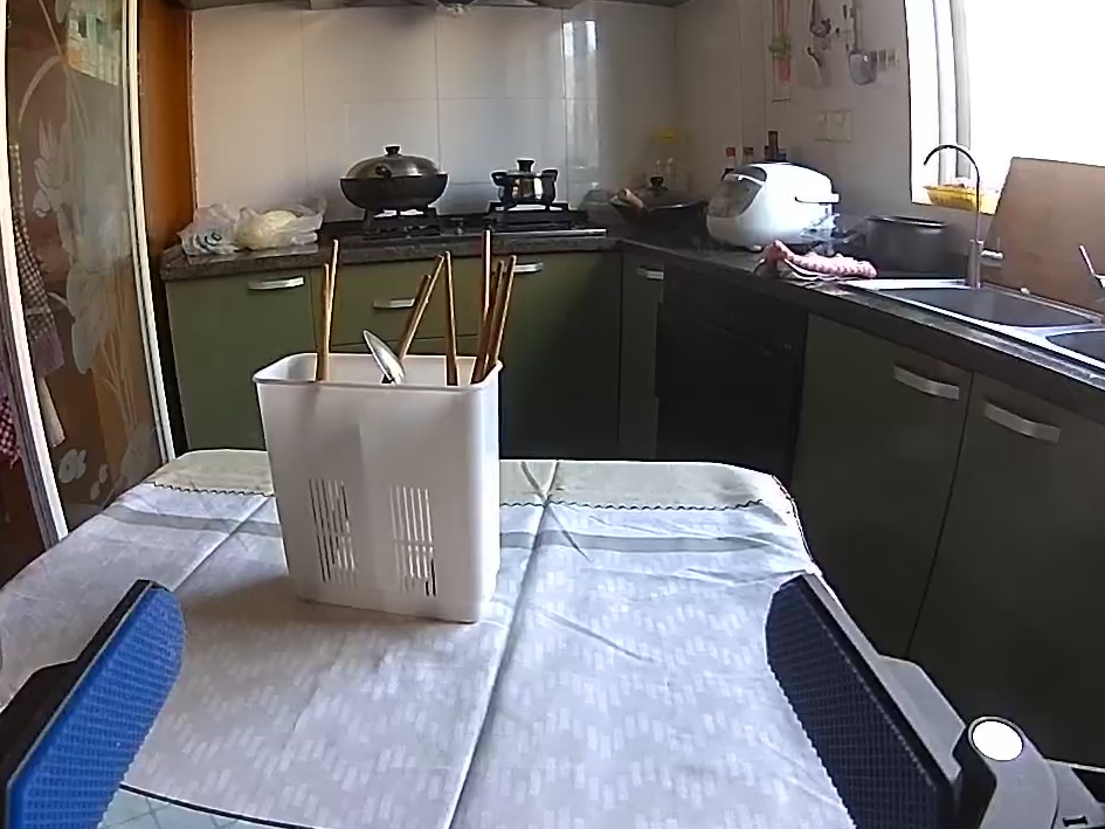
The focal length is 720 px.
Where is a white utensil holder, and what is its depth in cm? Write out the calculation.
Position in the image: (385, 477)
Endpoints: (273, 485), (498, 488)
Size in pixels = √((498 − 273)² + (488 − 485)²) = 225 px
Actual size ≈ 14.0 cm
Distance = focal length × actual size ÷ size in pixels = 720 × 14.0 ÷ 225 = 44.8 cm
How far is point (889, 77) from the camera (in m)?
1.46
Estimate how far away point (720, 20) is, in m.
2.07
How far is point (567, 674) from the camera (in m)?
0.38
